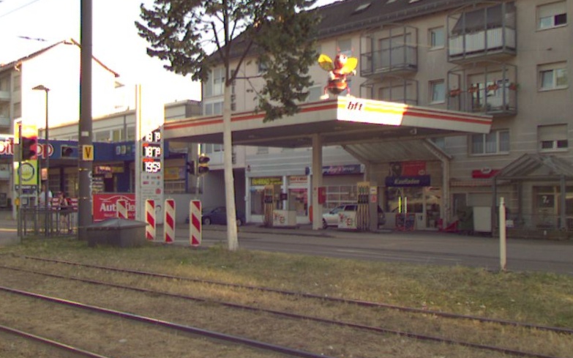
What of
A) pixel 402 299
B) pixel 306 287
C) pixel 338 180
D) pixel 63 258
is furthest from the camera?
pixel 338 180

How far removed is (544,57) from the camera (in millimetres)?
37462

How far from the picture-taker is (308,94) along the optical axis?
15.2m

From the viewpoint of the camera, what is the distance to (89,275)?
42.5 ft

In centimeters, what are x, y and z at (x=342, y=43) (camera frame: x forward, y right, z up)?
(4644, 339, 821)

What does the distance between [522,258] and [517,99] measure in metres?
20.8

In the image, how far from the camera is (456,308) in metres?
9.51

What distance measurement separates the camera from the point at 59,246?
1853 cm

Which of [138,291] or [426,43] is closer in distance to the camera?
[138,291]

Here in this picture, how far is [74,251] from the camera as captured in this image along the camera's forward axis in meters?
17.2

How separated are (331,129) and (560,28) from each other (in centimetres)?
1223

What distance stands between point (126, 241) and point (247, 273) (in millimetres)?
5449

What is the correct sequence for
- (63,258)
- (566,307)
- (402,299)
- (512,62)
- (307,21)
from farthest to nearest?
1. (512,62)
2. (63,258)
3. (307,21)
4. (402,299)
5. (566,307)

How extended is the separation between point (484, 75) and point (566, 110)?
162 inches

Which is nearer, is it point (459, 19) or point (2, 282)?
point (2, 282)

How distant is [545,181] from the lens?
37.3 metres

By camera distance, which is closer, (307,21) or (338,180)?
(307,21)

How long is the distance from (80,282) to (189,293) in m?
2.26

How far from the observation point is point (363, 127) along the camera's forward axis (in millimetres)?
32979

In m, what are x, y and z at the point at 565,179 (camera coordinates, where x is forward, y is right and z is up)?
(34.08, 12.15, 0.01)

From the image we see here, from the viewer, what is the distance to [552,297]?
9900 millimetres

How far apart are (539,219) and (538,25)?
9338mm

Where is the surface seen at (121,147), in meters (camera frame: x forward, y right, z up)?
(58.99, -13.58, 2.50)
